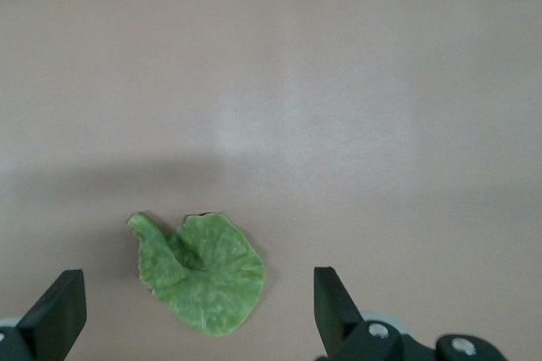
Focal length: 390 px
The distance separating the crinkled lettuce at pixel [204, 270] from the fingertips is 9 inches.
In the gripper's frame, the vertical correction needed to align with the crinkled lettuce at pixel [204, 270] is 4 inches down.
